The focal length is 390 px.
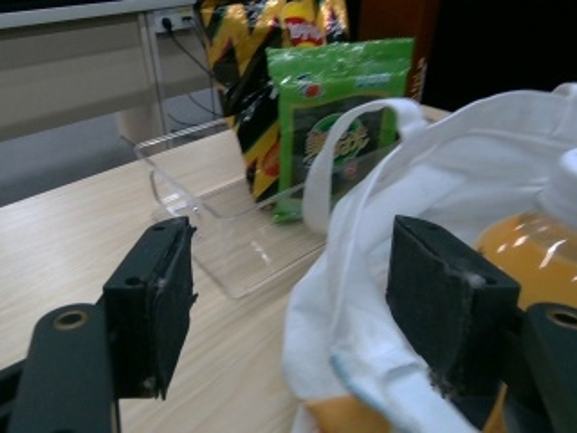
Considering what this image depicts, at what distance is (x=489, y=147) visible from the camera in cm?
29.2

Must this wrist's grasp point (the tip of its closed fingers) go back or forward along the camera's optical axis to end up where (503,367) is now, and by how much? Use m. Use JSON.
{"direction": "back", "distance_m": 0.041}

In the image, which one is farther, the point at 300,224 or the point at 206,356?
the point at 300,224

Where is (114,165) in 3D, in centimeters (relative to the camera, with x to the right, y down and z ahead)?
(-79.5, -23.5, 173.4)

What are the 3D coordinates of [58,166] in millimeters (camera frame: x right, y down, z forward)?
(-1055, -228, 1718)

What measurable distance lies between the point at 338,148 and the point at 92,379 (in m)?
0.316

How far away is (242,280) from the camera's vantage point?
1.050 ft

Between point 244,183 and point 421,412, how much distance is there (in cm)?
34.8

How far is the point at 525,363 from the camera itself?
2.61 inches

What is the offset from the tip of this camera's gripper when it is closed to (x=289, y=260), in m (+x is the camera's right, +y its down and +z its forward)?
(-0.001, 0.031, 0.227)

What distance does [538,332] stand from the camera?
64 mm

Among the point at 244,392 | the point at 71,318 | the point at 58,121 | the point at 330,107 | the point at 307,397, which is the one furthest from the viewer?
the point at 58,121

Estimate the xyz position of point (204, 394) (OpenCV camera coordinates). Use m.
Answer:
(-0.052, 0.110, 0.238)

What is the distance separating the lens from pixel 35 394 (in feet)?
0.163

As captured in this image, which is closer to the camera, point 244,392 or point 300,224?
point 244,392

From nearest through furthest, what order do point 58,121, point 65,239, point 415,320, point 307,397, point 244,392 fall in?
point 415,320
point 307,397
point 244,392
point 65,239
point 58,121

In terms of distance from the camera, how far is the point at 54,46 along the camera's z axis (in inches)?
49.09

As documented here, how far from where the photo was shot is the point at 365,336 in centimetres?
15.9

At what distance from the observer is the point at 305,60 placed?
12.06 inches

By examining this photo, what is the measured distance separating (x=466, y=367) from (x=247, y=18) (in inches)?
12.39

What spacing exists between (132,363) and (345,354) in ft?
0.268

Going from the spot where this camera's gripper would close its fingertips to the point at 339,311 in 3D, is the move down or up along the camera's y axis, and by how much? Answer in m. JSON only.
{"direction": "down", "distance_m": 0.026}

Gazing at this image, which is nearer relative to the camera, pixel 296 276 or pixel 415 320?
pixel 415 320

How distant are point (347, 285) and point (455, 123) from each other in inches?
6.19

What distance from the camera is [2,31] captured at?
113.5 centimetres

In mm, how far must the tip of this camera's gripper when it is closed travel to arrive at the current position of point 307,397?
96

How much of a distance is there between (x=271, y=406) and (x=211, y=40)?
28.5 centimetres
